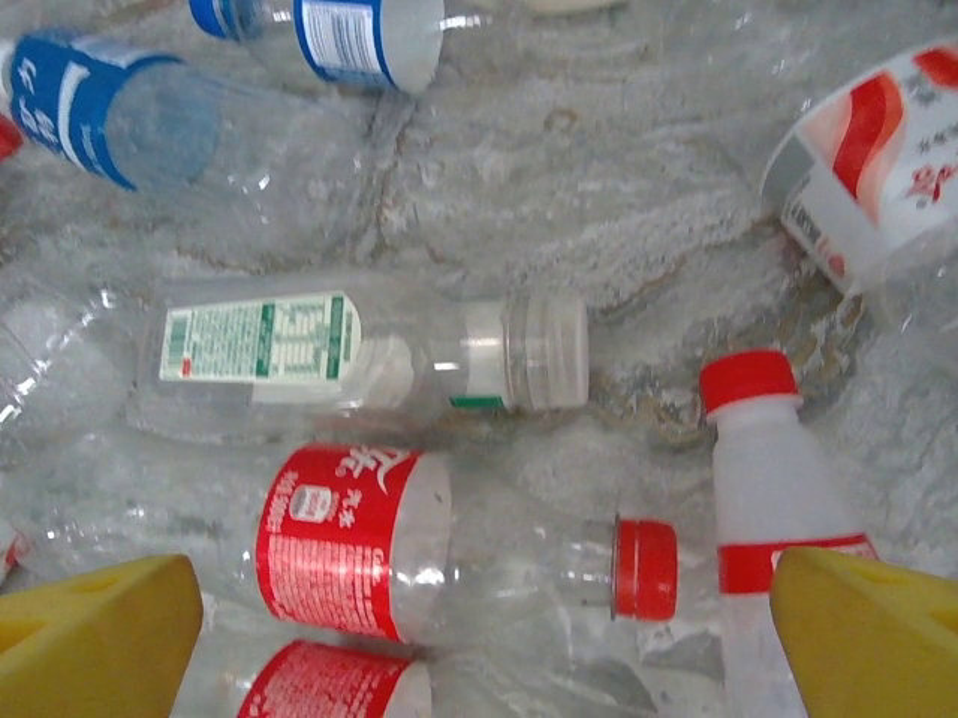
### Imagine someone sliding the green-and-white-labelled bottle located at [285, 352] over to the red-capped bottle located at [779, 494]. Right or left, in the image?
Right

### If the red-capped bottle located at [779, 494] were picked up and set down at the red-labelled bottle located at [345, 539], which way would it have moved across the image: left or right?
Left

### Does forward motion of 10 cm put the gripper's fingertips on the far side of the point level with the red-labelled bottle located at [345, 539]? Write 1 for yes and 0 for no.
1

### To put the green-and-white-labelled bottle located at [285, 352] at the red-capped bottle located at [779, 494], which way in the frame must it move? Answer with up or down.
Down

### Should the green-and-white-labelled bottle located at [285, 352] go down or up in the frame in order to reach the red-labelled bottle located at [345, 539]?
Down

